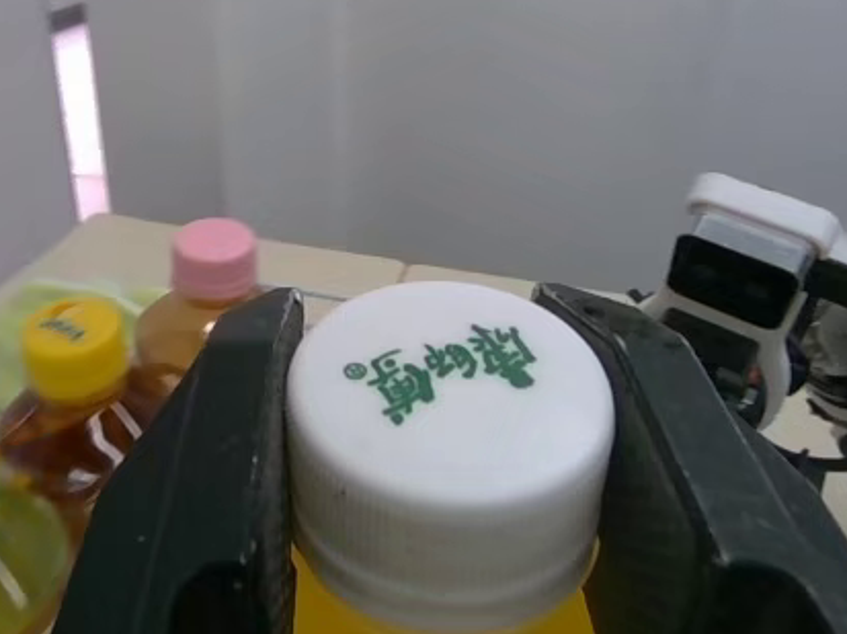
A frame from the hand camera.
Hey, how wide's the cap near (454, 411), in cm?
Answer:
Maybe 2.8cm.
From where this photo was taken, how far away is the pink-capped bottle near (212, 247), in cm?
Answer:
It's roughly 28.4cm from the lens.
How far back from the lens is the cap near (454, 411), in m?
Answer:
It's about 0.073m away.
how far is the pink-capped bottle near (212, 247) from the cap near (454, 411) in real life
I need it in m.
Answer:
Estimated: 0.220m.
